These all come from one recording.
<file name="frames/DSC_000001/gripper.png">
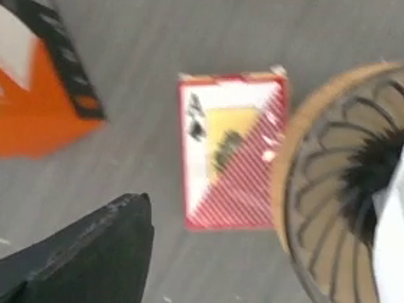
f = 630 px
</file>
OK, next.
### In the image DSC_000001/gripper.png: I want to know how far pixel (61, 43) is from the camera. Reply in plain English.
40.1 cm.

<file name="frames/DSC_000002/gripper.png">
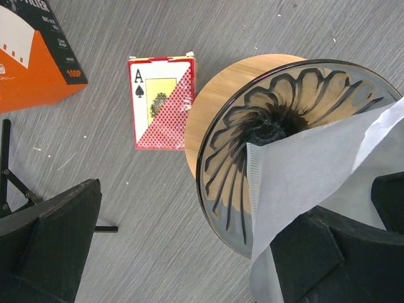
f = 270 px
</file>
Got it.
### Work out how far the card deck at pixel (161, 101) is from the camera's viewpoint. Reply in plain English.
The depth is 27.0 cm.

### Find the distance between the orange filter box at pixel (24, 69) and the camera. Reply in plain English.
Roughly 19.8 cm from the viewpoint.

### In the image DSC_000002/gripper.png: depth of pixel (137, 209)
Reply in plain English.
That's 32.9 cm.

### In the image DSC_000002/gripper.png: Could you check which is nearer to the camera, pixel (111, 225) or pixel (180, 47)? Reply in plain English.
Pixel (180, 47), it seems.

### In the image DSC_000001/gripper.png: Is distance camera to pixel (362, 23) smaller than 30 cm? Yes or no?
No.

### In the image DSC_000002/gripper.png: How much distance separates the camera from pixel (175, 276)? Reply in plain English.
About 35.1 cm from the camera.

